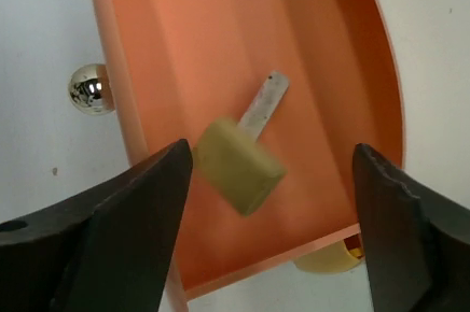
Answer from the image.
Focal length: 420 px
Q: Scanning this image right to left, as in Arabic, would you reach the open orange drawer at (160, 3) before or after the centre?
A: After.
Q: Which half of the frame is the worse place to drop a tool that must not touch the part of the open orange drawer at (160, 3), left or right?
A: Left.
